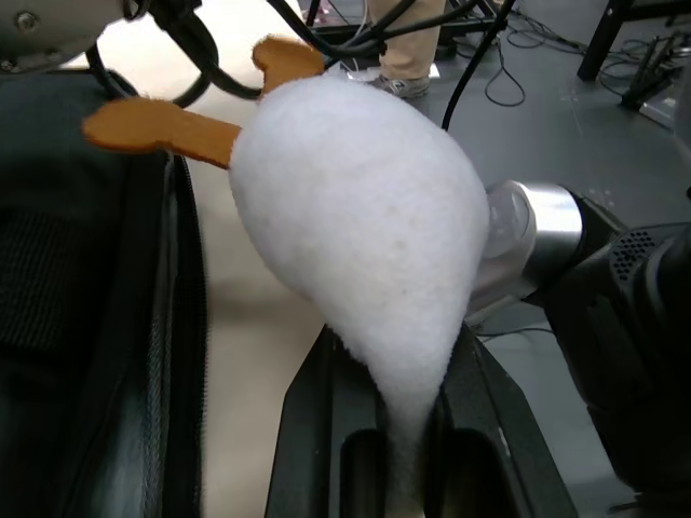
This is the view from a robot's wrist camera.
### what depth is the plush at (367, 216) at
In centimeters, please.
roughly 6.2 centimeters

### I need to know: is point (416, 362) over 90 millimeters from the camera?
no

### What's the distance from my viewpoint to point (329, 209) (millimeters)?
roughly 64 millimeters

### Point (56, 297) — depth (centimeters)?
roughly 11.2 centimeters

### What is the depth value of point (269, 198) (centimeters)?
roughly 7.0 centimeters

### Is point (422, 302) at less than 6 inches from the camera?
yes

